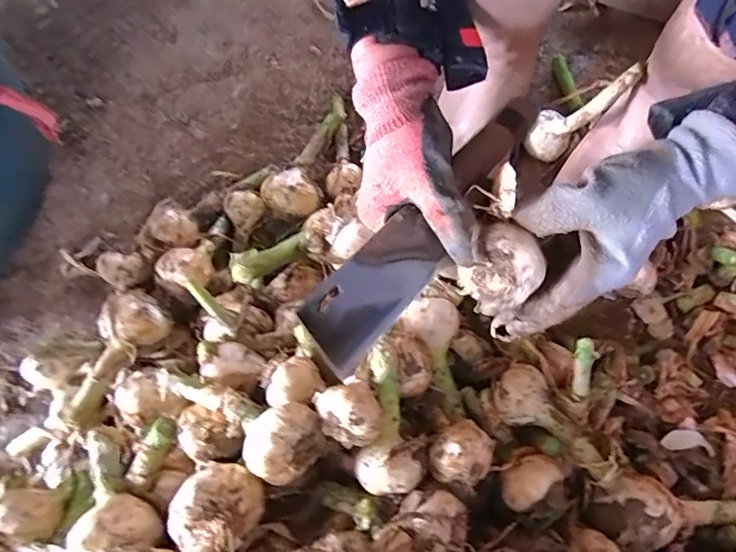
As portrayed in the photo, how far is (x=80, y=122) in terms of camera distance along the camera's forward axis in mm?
606

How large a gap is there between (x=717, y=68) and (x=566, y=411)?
11.10 inches

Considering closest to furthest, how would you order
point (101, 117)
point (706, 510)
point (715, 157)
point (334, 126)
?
1. point (715, 157)
2. point (706, 510)
3. point (334, 126)
4. point (101, 117)

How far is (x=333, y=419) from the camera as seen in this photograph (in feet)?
1.070

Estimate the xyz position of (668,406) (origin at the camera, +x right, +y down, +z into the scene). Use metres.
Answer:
(0.298, 0.130, 0.437)

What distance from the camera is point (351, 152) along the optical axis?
0.551 m

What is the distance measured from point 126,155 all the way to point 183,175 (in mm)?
72

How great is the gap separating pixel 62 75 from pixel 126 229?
0.215 meters

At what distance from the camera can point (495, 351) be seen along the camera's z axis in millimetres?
435

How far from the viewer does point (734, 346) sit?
0.452 m

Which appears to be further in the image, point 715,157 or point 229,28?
point 229,28

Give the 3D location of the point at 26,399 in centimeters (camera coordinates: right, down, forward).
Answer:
(-35.1, 13.0, 55.2)

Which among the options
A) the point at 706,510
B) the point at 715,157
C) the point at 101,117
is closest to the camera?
the point at 715,157

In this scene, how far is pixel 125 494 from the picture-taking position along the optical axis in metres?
0.381

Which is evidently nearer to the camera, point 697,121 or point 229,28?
point 697,121

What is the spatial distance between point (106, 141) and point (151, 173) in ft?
0.226

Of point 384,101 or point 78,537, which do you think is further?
point 78,537

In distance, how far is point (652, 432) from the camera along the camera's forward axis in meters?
0.442

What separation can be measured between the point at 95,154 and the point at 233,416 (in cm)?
40.3

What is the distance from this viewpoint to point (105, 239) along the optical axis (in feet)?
1.904

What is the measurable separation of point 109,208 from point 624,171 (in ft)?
1.801

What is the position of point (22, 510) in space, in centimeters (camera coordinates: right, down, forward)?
(-24.9, 17.2, 38.6)

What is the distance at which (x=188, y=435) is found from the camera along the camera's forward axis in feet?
1.209
